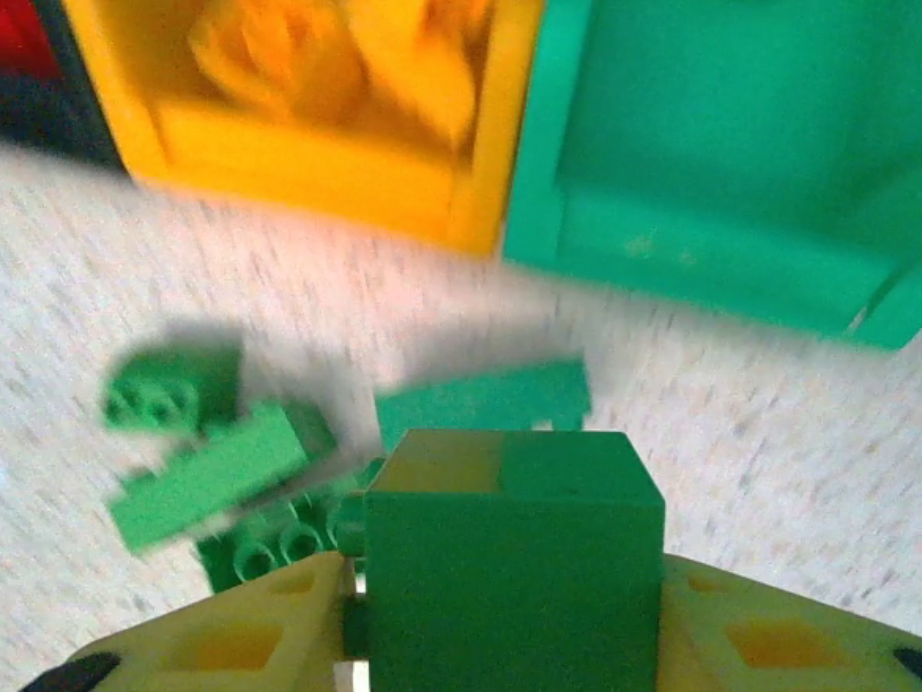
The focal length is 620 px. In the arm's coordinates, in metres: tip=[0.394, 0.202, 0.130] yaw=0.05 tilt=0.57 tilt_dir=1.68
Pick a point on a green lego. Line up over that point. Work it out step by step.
Green lego: pixel (514, 543)
Going straight down, the gripper lands at: (500, 588)
Gap right in the picture ≈ 0.002 m
Gap up in the picture ≈ 0.009 m
Picture right, in the arm's axes = (cos(yaw), sin(yaw)) = (cos(0.05), sin(0.05)) = (0.999, 0.050)
Picture up, in the arm's axes = (-sin(yaw), cos(yaw)) = (-0.050, 0.999)
Move = gap right × picture right + gap up × picture up = 0.002 × (0.999, 0.050) + 0.009 × (-0.050, 0.999) = (0.002, 0.009) m
Goal = tip + move = (0.394, 0.202) + (0.002, 0.009) = (0.396, 0.211) m
Length of the move = √(0.002² + 0.009²) = 0.009 m
Lined up to begin with (within 0.02 m)? 0.009 < 0.02, so yes
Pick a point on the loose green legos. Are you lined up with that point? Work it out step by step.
Loose green legos: pixel (205, 487)
Going straight down, the gripper lands at: (500, 588)
Gap right in the picture ≈ -0.093 m
Gap up in the picture ≈ 0.007 m
Picture right, in the arm's axes = (cos(yaw), sin(yaw)) = (cos(0.05), sin(0.05)) = (0.999, 0.050)
Picture up, in the arm's axes = (-sin(yaw), cos(yaw)) = (-0.050, 0.999)
Move = gap right × picture right + gap up × picture up = -0.093 × (0.999, 0.050) + 0.007 × (-0.050, 0.999) = (-0.093, 0.002) m
Goal = tip + move = (0.394, 0.202) + (-0.093, 0.002) = (0.301, 0.204) m
Length of the move = √((-0.093)² + 0.002²) = 0.093 m
Lined up (within 0.02 m)? 0.093 ≥ 0.02, so no
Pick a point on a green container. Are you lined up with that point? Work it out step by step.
Green container: pixel (757, 133)
Going straight down, the gripper lands at: (500, 588)
Gap right in the picture ≈ 0.087 m
Gap up in the picture ≈ 0.124 m
Picture right, in the arm's axes = (cos(yaw), sin(yaw)) = (cos(0.05), sin(0.05)) = (0.999, 0.050)
Picture up, in the arm's axes = (-sin(yaw), cos(yaw)) = (-0.050, 0.999)
Move = gap right × picture right + gap up × picture up = 0.087 × (0.999, 0.050) + 0.124 × (-0.050, 0.999) = (0.081, 0.128) m
Goal = tip + move = (0.394, 0.202) + (0.081, 0.128) = (0.475, 0.330) m
Length of the move = √(0.081² + 0.128²) = 0.151 m
Lined up (within 0.02 m)? 0.151 ≥ 0.02, so no
